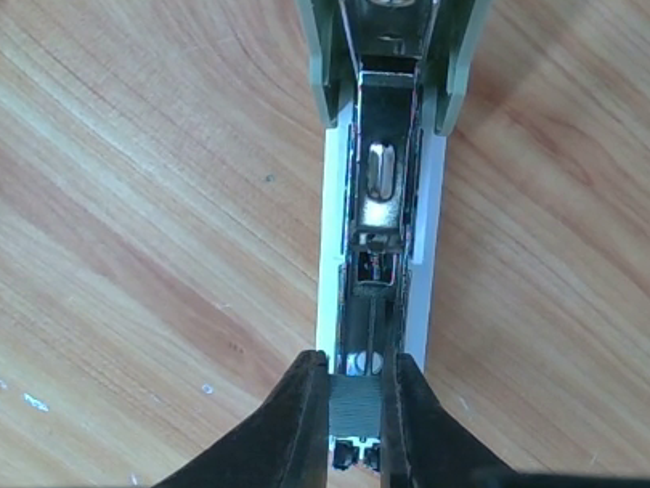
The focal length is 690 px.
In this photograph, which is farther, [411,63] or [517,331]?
[517,331]

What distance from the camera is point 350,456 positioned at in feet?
0.530

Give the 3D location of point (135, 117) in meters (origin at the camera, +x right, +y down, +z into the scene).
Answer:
(-0.050, -0.033, 0.185)

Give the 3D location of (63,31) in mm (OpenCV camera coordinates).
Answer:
(-67, -54, 182)

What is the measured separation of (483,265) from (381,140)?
63 millimetres

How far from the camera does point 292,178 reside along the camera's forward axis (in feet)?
0.606

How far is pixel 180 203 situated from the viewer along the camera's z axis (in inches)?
7.46

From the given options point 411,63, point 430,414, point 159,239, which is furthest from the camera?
point 159,239

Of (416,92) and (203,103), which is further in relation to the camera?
(203,103)

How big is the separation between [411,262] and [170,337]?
0.080 meters

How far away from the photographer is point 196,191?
0.618ft

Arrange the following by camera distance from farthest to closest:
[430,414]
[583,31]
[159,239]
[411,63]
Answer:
[159,239]
[583,31]
[411,63]
[430,414]

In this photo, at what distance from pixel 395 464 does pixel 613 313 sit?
0.122 m

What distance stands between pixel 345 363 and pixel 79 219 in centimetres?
8.8

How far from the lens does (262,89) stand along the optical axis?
0.180m

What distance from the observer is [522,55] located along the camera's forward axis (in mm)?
172

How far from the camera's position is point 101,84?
184mm

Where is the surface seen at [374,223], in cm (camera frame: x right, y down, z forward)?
(1.1, -0.4, 14.8)

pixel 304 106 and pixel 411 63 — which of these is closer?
pixel 411 63

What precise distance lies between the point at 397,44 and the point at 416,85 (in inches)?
0.56

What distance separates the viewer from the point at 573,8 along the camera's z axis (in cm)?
16.8

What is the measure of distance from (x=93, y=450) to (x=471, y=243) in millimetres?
130

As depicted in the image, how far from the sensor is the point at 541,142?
0.578 feet
